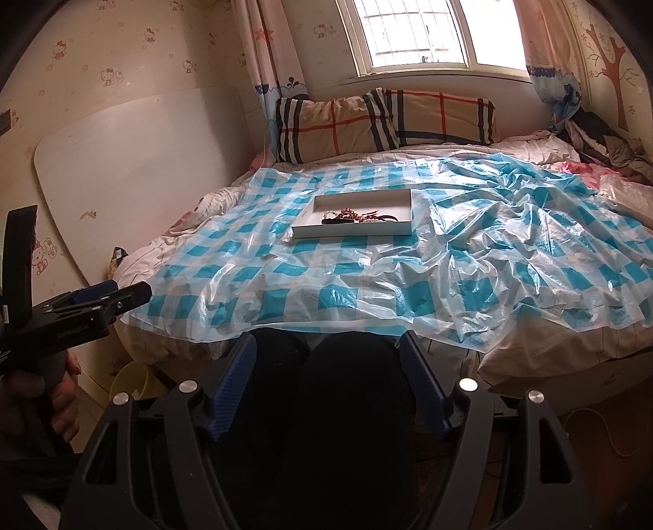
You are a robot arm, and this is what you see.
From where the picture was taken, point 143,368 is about 66.8 centimetres away.
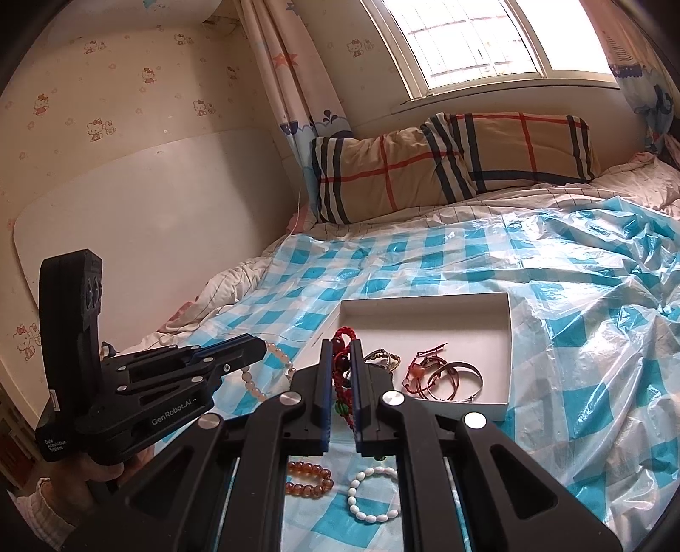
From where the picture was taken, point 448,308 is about 37.8 centimetres away.
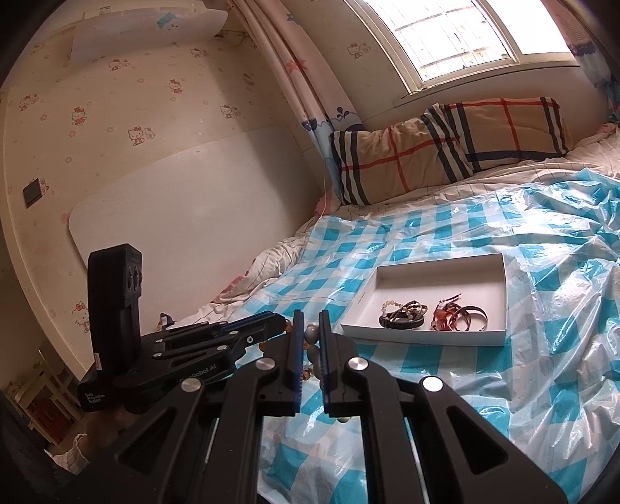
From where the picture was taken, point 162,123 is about 80.0 centimetres away.
